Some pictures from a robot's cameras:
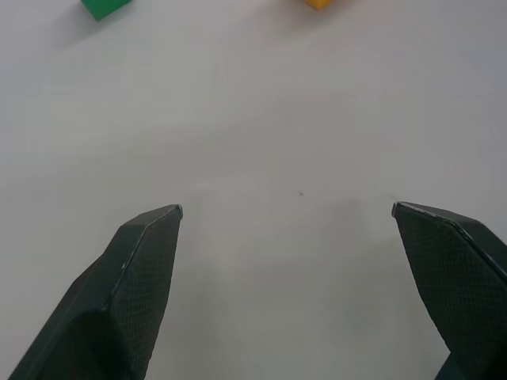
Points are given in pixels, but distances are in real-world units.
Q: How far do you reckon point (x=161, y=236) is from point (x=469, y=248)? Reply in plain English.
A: I get 0.07 metres.
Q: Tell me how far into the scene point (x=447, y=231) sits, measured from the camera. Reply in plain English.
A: Estimated at 0.07 metres.
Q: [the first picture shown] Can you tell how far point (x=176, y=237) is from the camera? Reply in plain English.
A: Around 0.09 metres.
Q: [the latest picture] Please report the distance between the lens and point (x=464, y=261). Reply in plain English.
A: Depth: 0.07 metres.
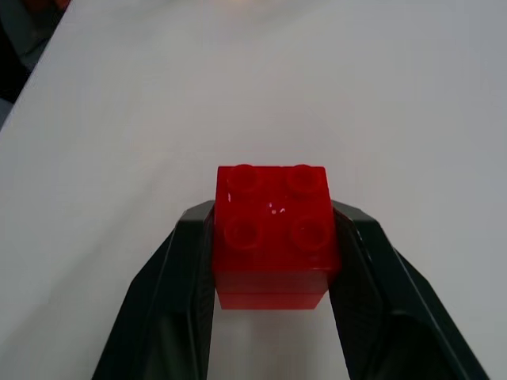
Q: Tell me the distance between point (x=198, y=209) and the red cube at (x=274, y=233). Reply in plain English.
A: Around 0.02 metres, point to point.
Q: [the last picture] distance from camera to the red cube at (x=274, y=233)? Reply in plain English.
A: Depth: 0.08 metres.
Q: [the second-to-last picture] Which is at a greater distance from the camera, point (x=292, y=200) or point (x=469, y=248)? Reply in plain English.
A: Point (x=292, y=200) sits farther back.
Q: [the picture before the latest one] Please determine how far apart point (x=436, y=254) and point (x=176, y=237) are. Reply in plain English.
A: About 0.07 metres apart.
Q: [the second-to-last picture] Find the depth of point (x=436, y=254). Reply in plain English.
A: Close to 0.08 metres.
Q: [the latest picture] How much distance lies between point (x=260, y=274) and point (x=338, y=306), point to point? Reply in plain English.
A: Roughly 0.02 metres in a straight line.
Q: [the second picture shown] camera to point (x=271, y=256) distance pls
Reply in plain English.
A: Roughly 0.08 metres.
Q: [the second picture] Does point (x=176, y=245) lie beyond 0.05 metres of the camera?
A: yes
